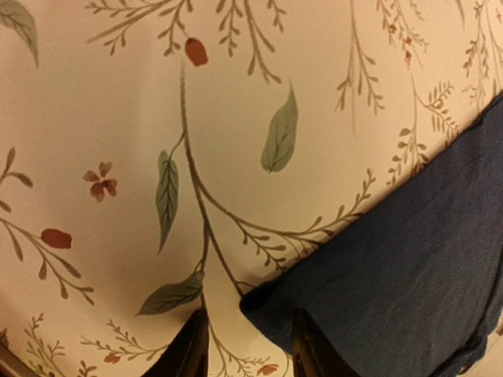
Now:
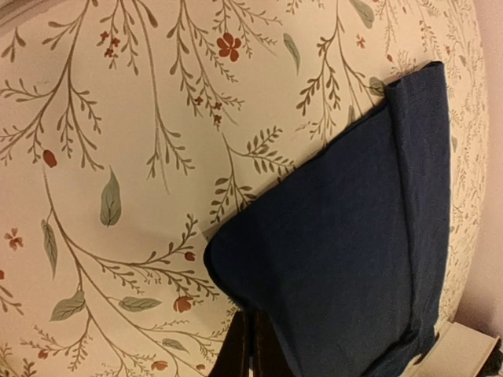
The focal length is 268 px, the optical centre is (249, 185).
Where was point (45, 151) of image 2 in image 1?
[189, 39]
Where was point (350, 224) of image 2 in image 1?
[480, 207]
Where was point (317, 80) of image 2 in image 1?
[475, 43]
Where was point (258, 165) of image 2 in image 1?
[435, 121]
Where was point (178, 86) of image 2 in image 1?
[375, 3]
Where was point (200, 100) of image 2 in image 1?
[394, 27]
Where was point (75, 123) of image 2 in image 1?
[247, 9]
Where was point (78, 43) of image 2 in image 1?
out of view
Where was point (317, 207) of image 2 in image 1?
[466, 182]
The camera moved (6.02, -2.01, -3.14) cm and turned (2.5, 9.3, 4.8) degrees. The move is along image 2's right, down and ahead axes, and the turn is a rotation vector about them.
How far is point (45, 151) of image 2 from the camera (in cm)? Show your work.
In image 1: (189, 39)
Lens distortion: too large to triangulate
Depth by eye ~ 9.4 cm
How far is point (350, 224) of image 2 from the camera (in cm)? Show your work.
In image 1: (480, 207)
Lens distortion: too large to triangulate
Depth by eye ~ 19.1 cm
